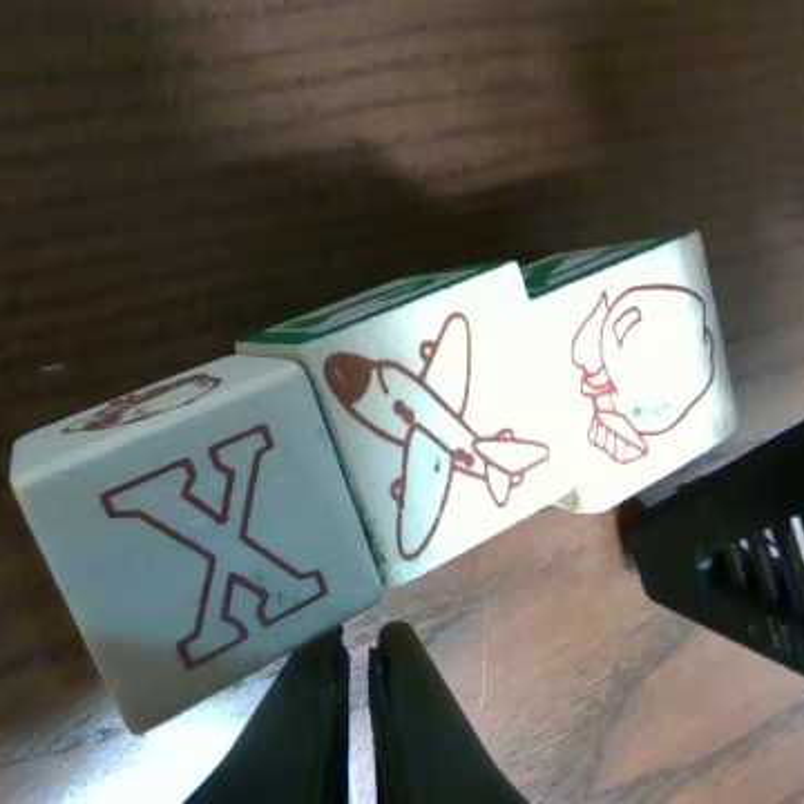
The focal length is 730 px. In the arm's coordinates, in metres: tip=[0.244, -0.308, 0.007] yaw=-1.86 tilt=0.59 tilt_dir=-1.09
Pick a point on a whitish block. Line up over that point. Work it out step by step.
Whitish block: pixel (179, 487)
Where the gripper would land: (301, 615)
Error right in the picture ≈ -0.024 m
Error up in the picture ≈ 0.026 m
Picture right, in the arm's axes = (cos(yaw), sin(yaw)) = (cos(-1.86), sin(-1.86)) = (-0.285, -0.958)
Picture up, in the arm's axes = (-sin(yaw), cos(yaw)) = (0.958, -0.285)
Move = error right · picture right + error up · picture up = -0.024 · (-0.285, -0.958) + 0.026 · (0.958, -0.285) = (0.032, 0.016) m
New position = tip + move = (0.244, -0.308) + (0.032, 0.016) = (0.276, -0.292) m
Length of the move = √(0.032² + 0.016²) = 0.036 m
Already lined up (within 0.02 m)? 0.036 ≥ 0.02, so no
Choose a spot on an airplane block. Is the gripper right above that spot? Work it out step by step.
Airplane block: pixel (416, 349)
Where the gripper would land: (301, 615)
Error right in the picture ≈ 0.002 m
Error up in the picture ≈ 0.040 m
Picture right, in the arm's axes = (cos(yaw), sin(yaw)) = (cos(-1.86), sin(-1.86)) = (-0.285, -0.958)
Picture up, in the arm's axes = (-sin(yaw), cos(yaw)) = (0.958, -0.285)
Move = error right · picture right + error up · picture up = 0.002 · (-0.285, -0.958) + 0.040 · (0.958, -0.285) = (0.038, -0.013) m
New position = tip + move = (0.244, -0.308) + (0.038, -0.013) = (0.282, -0.321) m
Length of the move = √(0.038² + (-0.013)²) = 0.040 m
Lined up (within 0.02 m)? 0.040 ≥ 0.02, so no
